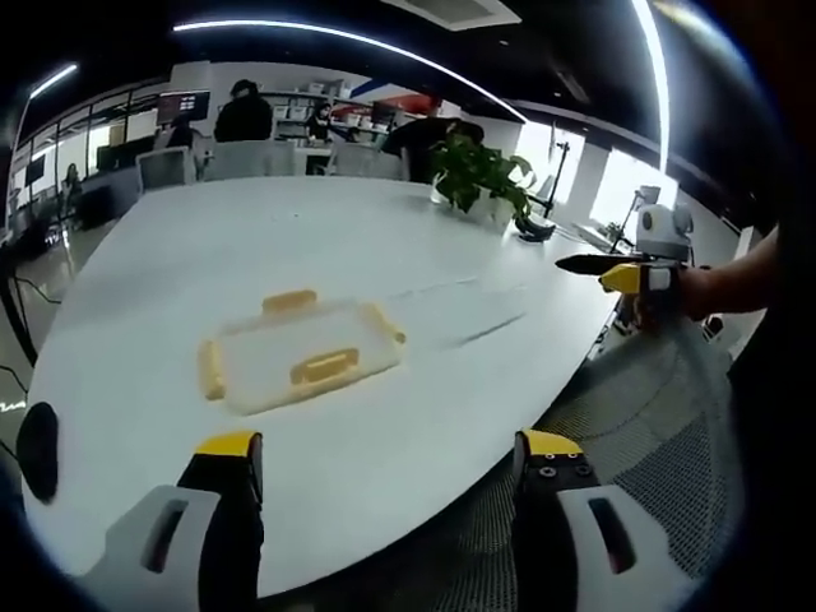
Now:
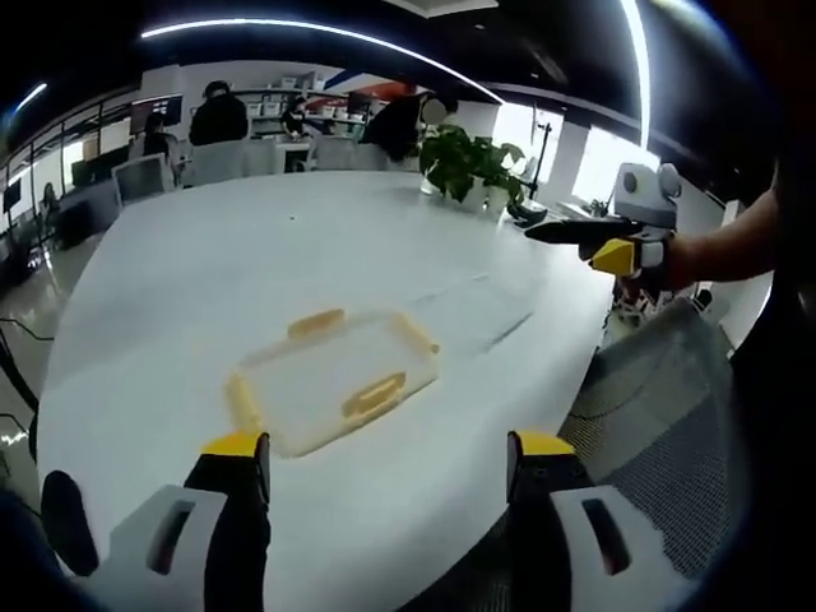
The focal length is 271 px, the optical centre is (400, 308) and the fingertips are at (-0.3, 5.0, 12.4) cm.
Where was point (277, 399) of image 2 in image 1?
[241, 364]
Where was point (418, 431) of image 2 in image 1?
[366, 409]
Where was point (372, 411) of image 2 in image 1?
[322, 382]
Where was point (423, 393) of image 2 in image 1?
[382, 376]
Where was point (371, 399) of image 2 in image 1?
[319, 369]
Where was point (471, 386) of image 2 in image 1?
[432, 377]
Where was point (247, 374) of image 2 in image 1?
[219, 340]
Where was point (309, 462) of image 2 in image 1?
[255, 421]
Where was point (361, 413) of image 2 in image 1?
[309, 382]
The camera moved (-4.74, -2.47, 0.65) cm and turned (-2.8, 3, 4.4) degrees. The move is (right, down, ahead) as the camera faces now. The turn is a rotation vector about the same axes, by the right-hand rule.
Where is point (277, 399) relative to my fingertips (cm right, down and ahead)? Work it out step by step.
Match in image 1: (241, 364)
Lens distortion: too large to triangulate
Depth ≈ 20.1 cm
Right of the camera ≈ -10.2 cm
Down from the camera ≈ 7.6 cm
From the fingertips = (right, down, depth) - fingertips = (-10.2, 7.6, 20.1) - (-0.3, 5.0, 12.4) = (-9.9, 2.6, 7.7) cm
Would closing now pinch that exact spot? no
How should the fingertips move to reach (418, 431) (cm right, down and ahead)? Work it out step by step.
Match in image 1: (366, 409)
Lens distortion: small
Without the rotation = (366, 409) rotated by (2.8, -3, -4.4) degrees = (359, 398)
Parallax in x = 359 - 418 = -59 px
Pixels from centre = 359 - 400 = -41 px
Depth = (focal length × move right - pixels from centre × move ahead) / parallax = (271 × (-4.74) - (-41) × 0.65) / (-59) = (-1284.54 - (-26.65)) / (-59) = -1257.89 / (-59) = 21.3 cm
Right of the camera ≈ 1.6 cm
Down from the camera ≈ 10.4 cm
From the fingertips = (right, down, depth) - fingertips = (1.6, 10.4, 21.3) - (-0.3, 5.0, 12.4) = (1.9, 5.4, 8.9) cm
Would closing now pinch that exact spot? no
